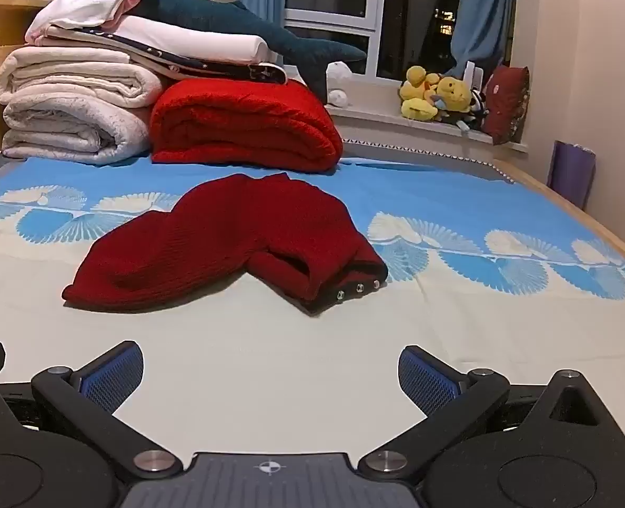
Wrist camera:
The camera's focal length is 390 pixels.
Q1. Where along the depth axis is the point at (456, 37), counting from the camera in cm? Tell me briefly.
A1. About 192.2 centimetres.

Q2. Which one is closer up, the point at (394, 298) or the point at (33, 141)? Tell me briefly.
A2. Looks like the point at (394, 298).

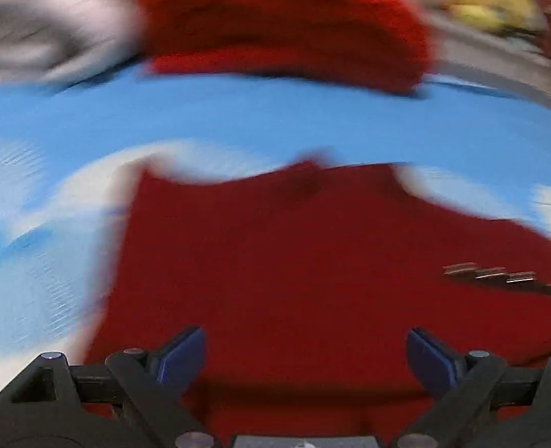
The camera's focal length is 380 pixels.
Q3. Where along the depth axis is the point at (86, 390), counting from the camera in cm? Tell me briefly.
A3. About 8.4 centimetres.

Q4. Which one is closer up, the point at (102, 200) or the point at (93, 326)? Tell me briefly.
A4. Looks like the point at (93, 326).

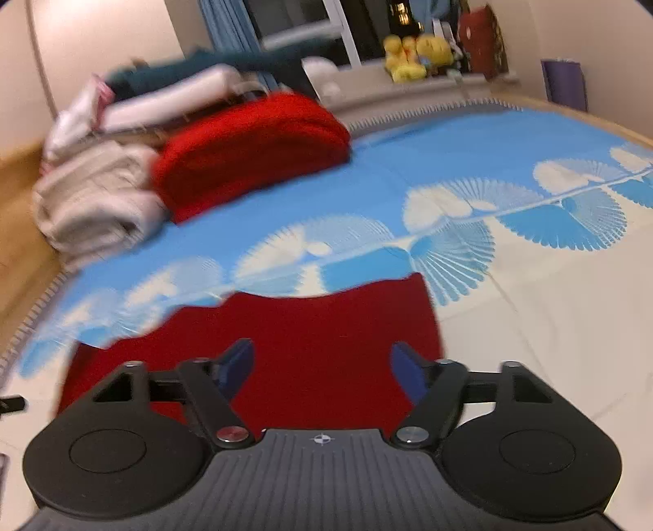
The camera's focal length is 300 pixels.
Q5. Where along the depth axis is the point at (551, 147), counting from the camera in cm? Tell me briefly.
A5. About 57.2 centimetres.

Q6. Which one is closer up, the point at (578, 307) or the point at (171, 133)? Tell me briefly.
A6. Looks like the point at (578, 307).

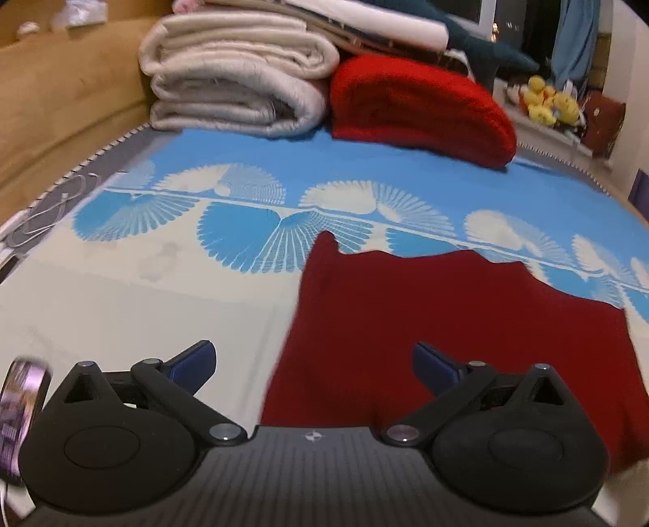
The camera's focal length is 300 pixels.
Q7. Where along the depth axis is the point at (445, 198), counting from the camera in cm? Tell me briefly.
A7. About 58.3 centimetres.

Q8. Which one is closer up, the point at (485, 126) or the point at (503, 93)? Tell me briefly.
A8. Looks like the point at (485, 126).

